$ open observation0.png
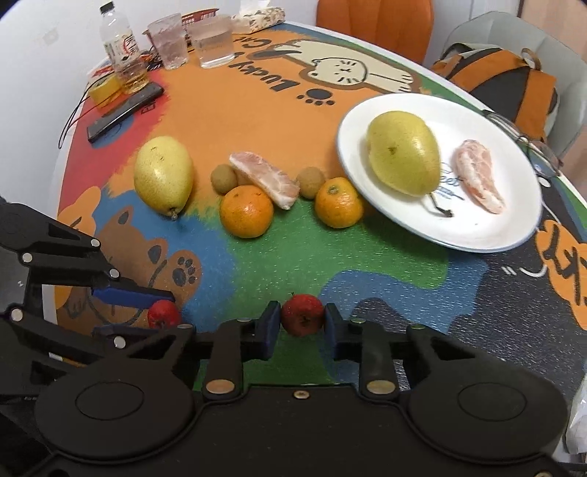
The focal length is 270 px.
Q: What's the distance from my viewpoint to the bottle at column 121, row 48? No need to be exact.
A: 35 centimeters
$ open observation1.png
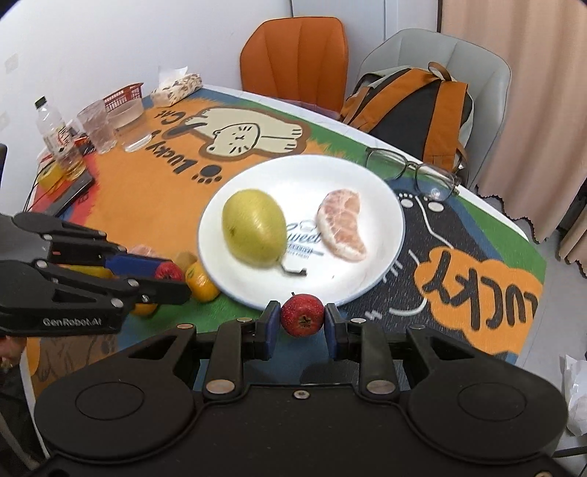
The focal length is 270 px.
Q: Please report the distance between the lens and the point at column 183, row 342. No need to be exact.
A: 8 centimeters
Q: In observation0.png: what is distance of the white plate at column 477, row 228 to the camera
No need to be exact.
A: 20 centimeters
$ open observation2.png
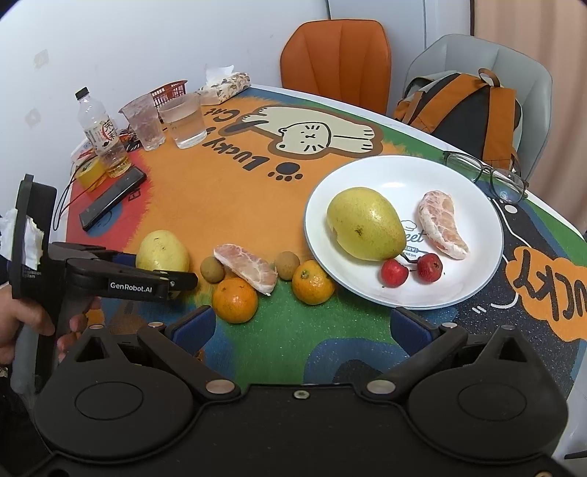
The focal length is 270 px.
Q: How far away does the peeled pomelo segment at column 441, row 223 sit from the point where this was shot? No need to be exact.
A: 26 centimeters
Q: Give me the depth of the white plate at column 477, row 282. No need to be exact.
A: 20 centimeters
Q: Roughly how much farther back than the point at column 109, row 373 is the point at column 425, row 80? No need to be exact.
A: 58 centimeters
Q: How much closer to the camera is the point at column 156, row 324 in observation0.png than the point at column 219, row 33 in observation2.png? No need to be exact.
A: 61 centimeters
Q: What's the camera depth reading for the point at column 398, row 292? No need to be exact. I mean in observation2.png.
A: 23 centimeters
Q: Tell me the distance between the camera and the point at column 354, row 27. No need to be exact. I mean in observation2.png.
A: 84 centimeters
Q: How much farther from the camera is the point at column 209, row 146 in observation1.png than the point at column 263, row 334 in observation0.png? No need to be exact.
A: 34 centimeters
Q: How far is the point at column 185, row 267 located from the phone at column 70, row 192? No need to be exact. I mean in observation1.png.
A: 42 centimeters
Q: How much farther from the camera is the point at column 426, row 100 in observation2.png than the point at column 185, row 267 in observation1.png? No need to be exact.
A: 32 centimeters
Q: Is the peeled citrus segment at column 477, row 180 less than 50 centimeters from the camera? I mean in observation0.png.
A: yes
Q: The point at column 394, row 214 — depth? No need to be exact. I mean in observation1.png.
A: 26 centimeters
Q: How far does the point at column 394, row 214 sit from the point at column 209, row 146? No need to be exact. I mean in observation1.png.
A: 35 centimeters
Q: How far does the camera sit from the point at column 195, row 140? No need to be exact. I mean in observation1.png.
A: 47 centimeters
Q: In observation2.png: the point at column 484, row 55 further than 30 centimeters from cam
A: yes
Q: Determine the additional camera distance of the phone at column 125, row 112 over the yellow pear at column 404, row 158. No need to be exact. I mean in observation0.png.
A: 17 centimeters
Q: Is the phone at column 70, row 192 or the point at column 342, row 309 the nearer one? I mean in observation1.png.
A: the point at column 342, row 309
